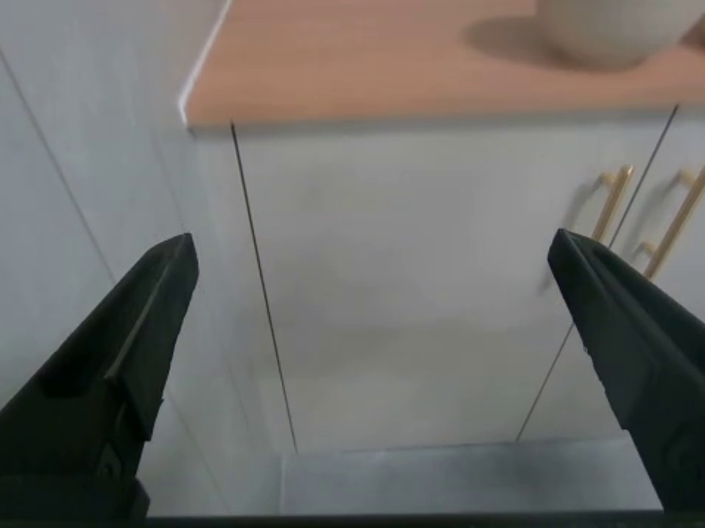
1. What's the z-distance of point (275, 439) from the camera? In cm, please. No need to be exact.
87 cm
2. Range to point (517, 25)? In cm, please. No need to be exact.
46 cm
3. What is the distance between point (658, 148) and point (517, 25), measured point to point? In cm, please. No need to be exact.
18 cm
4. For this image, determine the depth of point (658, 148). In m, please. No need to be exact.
0.39 m
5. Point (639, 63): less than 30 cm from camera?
no
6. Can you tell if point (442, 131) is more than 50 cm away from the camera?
no
